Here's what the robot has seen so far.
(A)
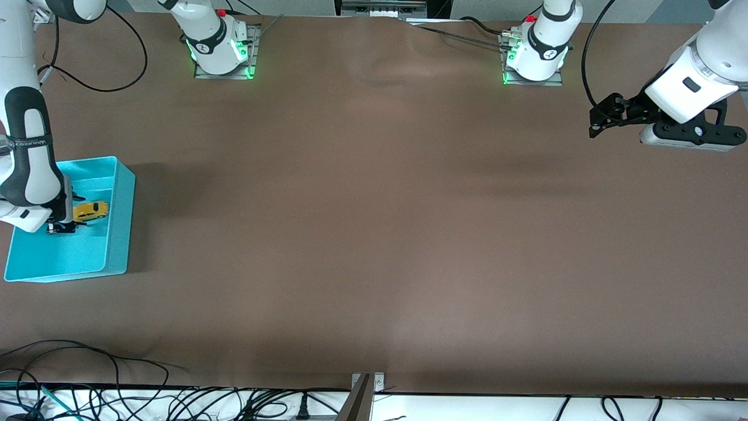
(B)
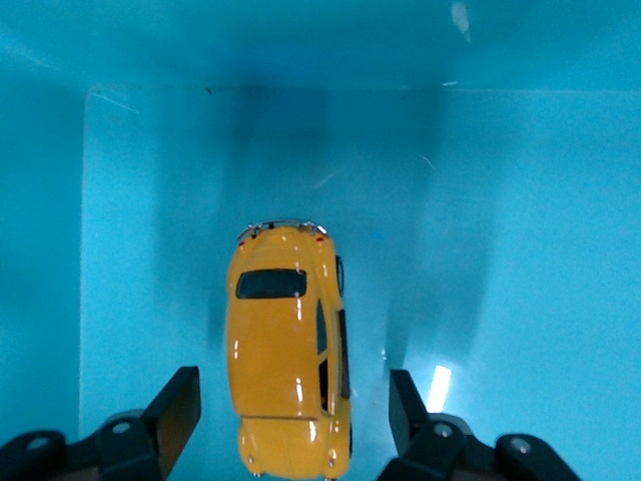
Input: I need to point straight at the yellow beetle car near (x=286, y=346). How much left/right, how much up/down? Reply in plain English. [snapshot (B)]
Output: Aiming the tool tip at the yellow beetle car near (x=286, y=346) without moving forward requires 0.002 meters left and 0.026 meters up.
